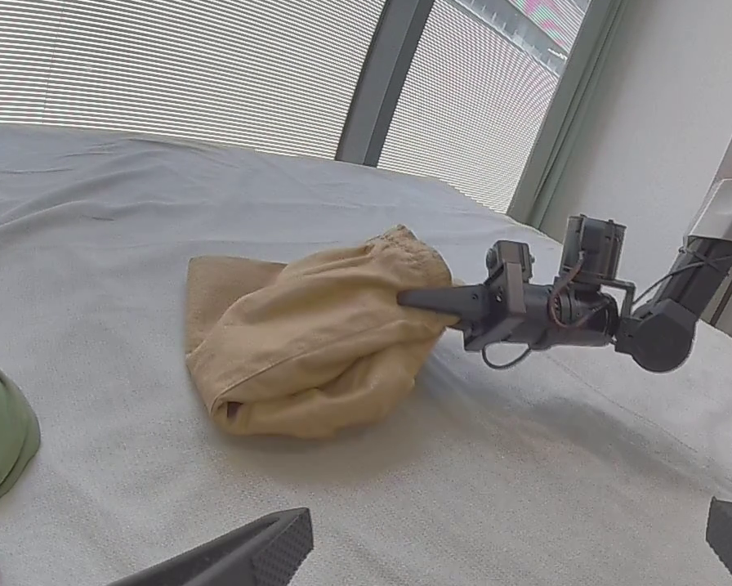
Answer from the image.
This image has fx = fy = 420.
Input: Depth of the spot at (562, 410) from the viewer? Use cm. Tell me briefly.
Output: Seen from the camera, the spot at (562, 410) lies at a depth of 38.8cm.
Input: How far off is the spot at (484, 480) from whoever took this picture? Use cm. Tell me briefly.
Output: The spot at (484, 480) lies at roughly 29.0cm from the camera.
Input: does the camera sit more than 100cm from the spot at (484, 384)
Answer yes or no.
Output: no
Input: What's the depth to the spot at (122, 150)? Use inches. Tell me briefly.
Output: The spot at (122, 150) lies at roughly 32.6in from the camera.
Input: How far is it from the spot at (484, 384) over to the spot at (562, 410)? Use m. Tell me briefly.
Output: The spot at (562, 410) lies at a distance from the spot at (484, 384) of about 0.087m.
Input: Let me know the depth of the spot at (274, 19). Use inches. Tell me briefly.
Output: The camera is separated from the spot at (274, 19) by 46.0in.
